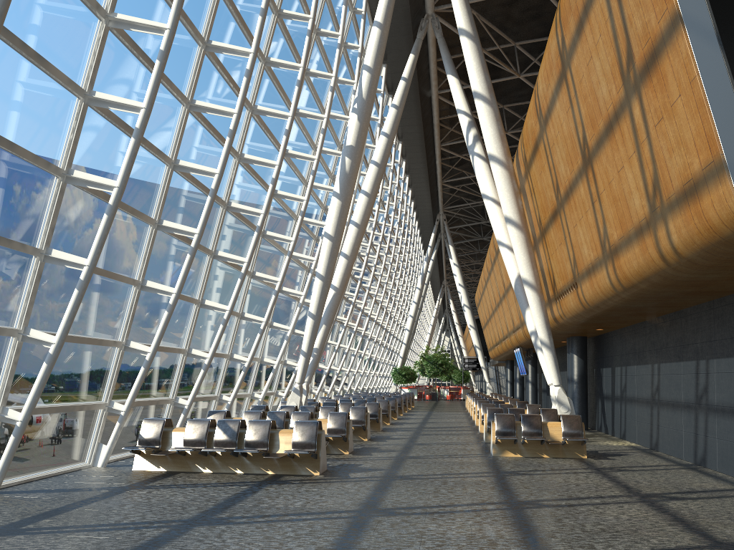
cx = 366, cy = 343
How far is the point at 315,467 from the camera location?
34.2 feet

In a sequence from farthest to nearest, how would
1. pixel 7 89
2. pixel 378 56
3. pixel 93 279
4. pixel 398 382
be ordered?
pixel 398 382 > pixel 378 56 > pixel 93 279 > pixel 7 89

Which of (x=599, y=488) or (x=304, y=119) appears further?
(x=304, y=119)

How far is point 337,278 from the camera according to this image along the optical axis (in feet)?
65.7

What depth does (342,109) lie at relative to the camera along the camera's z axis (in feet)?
70.0

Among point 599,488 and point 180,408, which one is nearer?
point 599,488

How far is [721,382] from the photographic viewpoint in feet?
35.8

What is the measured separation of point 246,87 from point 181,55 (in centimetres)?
116

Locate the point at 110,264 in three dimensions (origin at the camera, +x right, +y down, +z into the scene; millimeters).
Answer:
(-4183, -1286, 10288)

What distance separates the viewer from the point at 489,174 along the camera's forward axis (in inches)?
799

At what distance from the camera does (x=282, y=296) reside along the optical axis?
2008 cm

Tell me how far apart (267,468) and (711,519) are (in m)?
6.48

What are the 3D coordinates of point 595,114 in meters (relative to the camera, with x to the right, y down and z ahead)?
(3.54, -3.54, 9.79)

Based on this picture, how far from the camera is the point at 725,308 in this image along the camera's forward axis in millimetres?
10742

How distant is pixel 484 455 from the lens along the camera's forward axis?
1321 cm

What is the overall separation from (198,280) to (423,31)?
14.1 metres

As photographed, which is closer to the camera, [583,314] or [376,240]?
[583,314]

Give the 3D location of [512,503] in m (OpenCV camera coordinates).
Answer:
(1.87, 2.05, 8.12)

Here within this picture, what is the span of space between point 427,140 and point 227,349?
2128 cm

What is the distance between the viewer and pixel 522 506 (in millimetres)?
7881

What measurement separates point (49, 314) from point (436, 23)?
18432 mm

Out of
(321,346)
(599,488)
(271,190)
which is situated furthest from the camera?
(321,346)

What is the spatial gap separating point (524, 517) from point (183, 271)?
7108 millimetres
